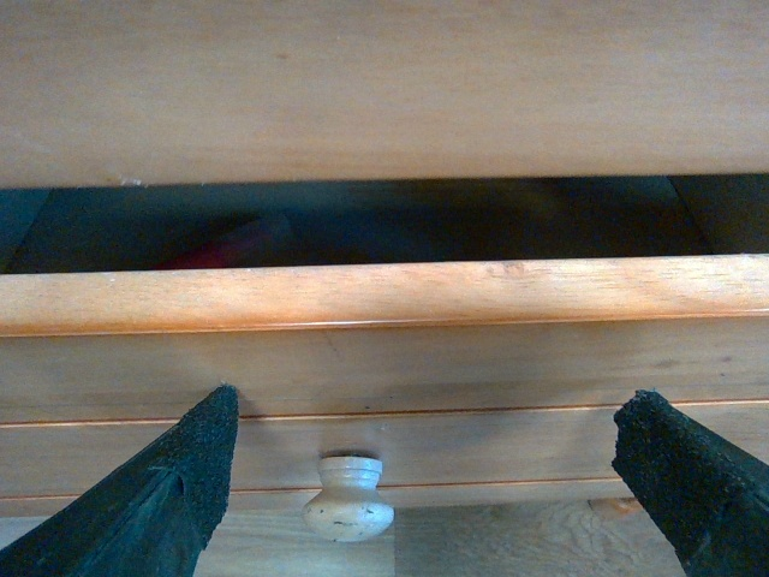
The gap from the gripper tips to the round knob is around 41 millimetres.
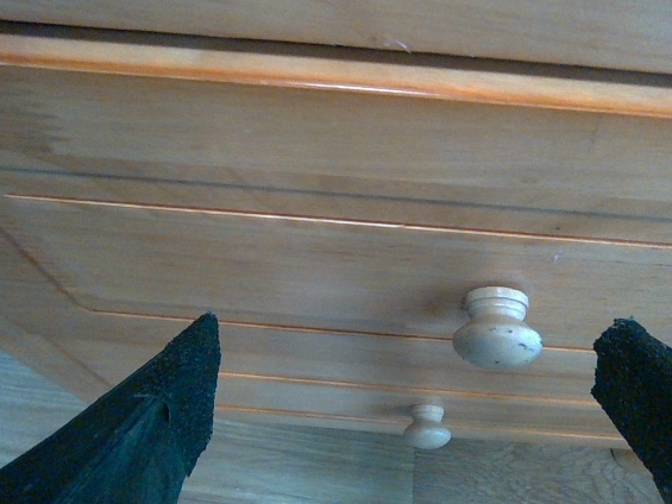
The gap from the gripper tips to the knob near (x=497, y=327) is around 36 millimetres.
